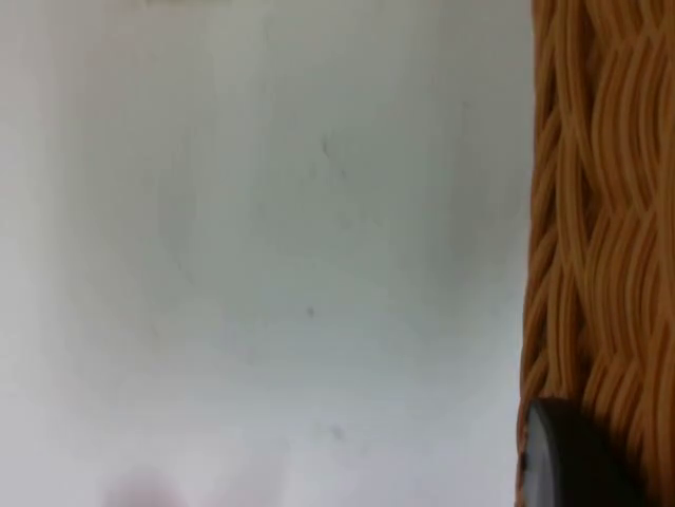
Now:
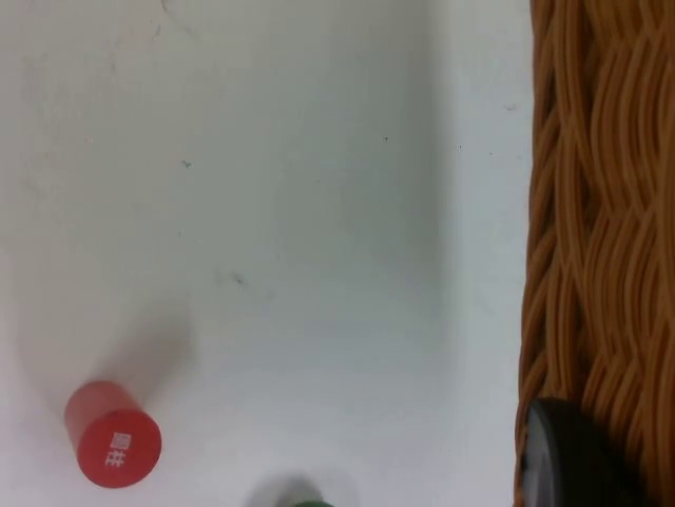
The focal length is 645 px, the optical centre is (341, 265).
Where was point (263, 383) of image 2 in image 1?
out of view
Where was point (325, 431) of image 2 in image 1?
out of view
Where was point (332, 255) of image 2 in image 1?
[436, 425]
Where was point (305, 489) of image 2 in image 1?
out of view
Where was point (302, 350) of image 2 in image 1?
out of view
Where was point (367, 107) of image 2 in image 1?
[501, 268]
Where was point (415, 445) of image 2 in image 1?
out of view
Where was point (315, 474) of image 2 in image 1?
out of view
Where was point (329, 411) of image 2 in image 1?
out of view
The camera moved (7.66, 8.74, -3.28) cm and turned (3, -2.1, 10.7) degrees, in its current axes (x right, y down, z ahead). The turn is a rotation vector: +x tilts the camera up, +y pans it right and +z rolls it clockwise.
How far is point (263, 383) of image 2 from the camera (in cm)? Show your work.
Match in image 1: out of view, so can't triangulate
Depth ≈ 32.0 cm
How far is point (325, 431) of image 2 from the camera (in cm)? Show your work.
Match in image 1: out of view, so can't triangulate
Depth ≈ 33.5 cm
